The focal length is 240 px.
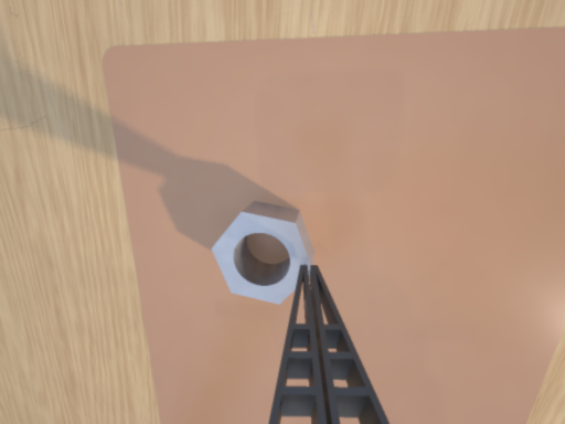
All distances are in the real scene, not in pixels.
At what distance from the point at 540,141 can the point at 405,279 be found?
76mm

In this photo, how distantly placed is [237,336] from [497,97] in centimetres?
16.5

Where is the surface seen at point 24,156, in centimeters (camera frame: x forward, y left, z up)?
(13.0, 13.8, 3.0)

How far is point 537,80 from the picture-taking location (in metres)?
0.09

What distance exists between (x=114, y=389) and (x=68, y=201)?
134 mm

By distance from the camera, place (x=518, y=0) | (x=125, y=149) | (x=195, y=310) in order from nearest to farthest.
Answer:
(x=518, y=0) < (x=125, y=149) < (x=195, y=310)

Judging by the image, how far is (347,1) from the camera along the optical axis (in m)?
0.09

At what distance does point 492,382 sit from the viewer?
0.12 meters

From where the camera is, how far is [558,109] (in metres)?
0.09

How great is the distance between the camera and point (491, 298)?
0.11 m

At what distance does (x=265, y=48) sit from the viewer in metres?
0.10

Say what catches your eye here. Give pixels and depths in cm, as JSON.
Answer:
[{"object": "nut", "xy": [255, 271], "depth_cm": 11.5}]

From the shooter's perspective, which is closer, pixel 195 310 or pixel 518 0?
pixel 518 0

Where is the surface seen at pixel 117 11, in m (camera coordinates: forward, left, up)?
(0.104, 0.071, 0.086)

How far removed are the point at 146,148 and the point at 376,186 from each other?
11.0 centimetres

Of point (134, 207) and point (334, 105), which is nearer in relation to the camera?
point (334, 105)

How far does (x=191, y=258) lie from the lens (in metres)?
0.13

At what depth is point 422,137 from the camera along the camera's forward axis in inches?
3.90
